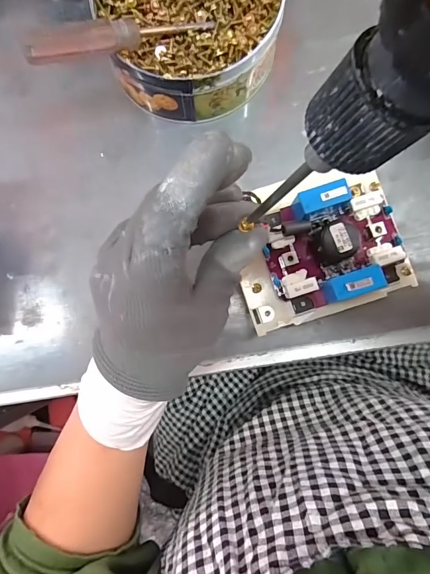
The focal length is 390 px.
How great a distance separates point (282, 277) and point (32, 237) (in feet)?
0.73

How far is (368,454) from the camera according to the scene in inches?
9.45

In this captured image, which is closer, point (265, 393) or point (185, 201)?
point (185, 201)

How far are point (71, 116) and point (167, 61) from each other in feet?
0.34

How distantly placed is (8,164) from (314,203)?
0.888 feet

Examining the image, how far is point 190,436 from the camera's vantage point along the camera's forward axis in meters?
0.47

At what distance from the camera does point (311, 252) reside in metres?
0.30

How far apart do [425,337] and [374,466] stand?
15.3 centimetres

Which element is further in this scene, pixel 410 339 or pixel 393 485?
pixel 410 339

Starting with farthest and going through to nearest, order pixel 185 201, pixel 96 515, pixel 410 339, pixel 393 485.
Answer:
pixel 410 339
pixel 96 515
pixel 393 485
pixel 185 201

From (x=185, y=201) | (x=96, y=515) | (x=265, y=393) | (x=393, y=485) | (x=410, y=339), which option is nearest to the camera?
(x=185, y=201)

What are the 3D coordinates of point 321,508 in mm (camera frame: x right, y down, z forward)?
(53, 111, 196)

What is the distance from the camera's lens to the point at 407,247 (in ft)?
1.11

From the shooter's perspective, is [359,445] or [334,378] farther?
[334,378]

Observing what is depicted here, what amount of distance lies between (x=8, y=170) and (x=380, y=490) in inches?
14.59

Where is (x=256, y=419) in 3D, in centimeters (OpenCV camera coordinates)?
(3.6, 11.5, 33.6)

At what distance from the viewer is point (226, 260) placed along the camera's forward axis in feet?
0.68

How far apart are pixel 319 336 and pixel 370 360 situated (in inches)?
7.19

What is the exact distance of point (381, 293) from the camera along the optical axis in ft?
1.00

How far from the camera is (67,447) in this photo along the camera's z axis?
0.830 ft

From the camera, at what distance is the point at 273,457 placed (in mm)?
264

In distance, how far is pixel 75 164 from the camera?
0.34 metres

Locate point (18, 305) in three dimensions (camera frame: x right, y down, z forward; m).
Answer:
(-0.174, 0.017, 0.334)
